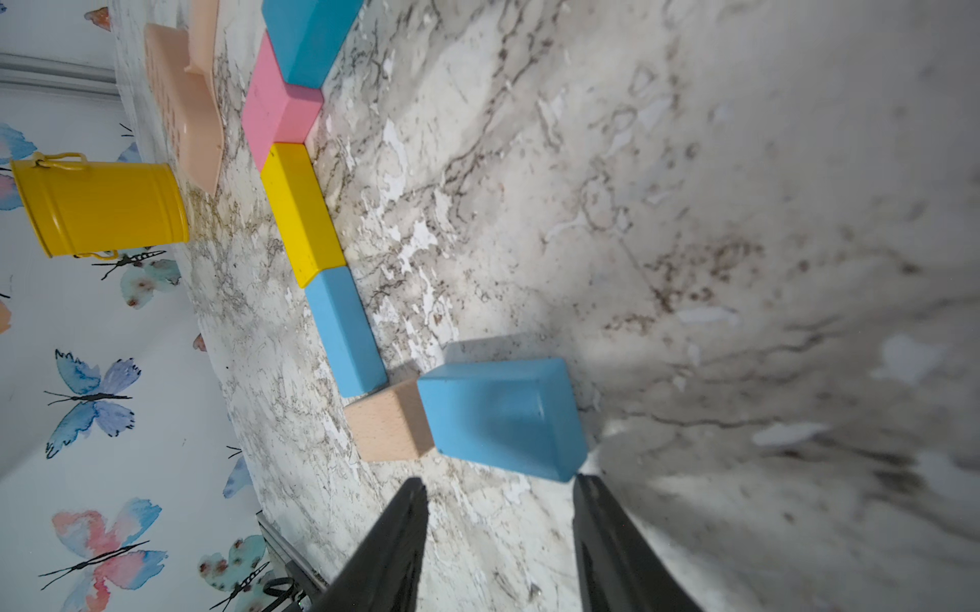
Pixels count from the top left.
Question: If each object's y is its pixel distance from the top edge of the image, which is farther from zero, the tan block located at (386, 419) or the pink block located at (280, 111)?
Answer: the tan block

Question: If the end light blue block located at (501, 413) and the spine light blue block located at (345, 334) were lined up directly in front of the lens without changing how far each is from it, which would stay fully visible, the end light blue block located at (501, 413) or the spine light blue block located at (345, 334)?
Answer: the end light blue block

Question: After turning the image a quarter turn clockwise, would the pink block located at (280, 111) sit above or below the end light blue block located at (501, 413)?
Answer: above

Question: Compared with the left side of the image, does the right side show less or more of the pink block located at (280, 111)?
Answer: less

Question: Which side of the end light blue block located at (501, 413) would I tap, left or right as seen in the image, to move it closer to the spine light blue block located at (345, 334)?
Answer: right

Question: Using top-left origin pixel coordinates, which of the pink block located at (280, 111) or the end light blue block located at (501, 413) has the minimum vertical coordinate?
Answer: the pink block

